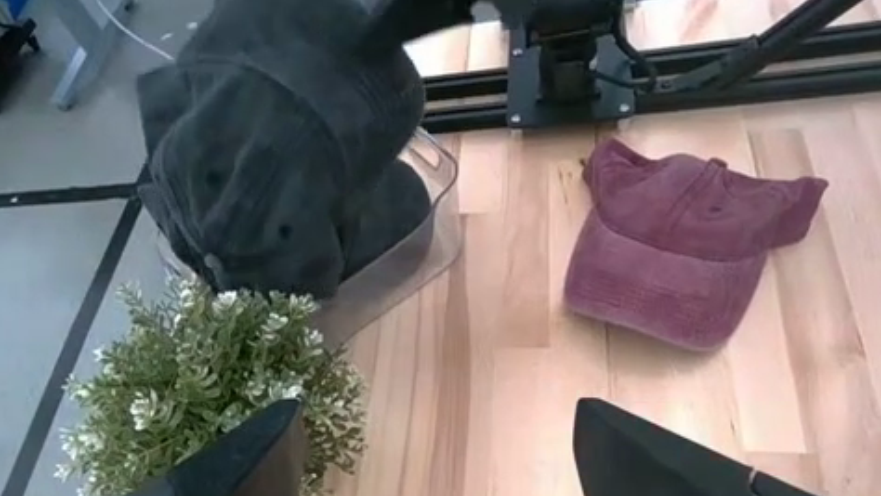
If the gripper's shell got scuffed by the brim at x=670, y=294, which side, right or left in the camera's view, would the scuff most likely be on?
right
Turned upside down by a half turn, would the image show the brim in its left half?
yes
